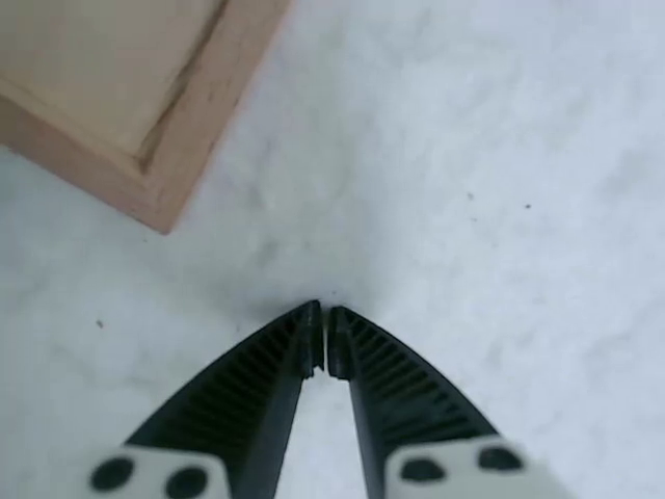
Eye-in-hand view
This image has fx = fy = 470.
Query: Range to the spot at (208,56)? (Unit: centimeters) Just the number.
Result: 9
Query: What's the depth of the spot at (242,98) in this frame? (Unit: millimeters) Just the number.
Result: 91
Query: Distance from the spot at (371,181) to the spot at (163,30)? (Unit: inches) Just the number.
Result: 2
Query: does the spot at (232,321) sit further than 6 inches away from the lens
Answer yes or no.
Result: No
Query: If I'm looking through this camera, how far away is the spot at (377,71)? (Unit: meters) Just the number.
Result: 0.10
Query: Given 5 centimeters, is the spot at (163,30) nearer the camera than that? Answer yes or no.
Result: No
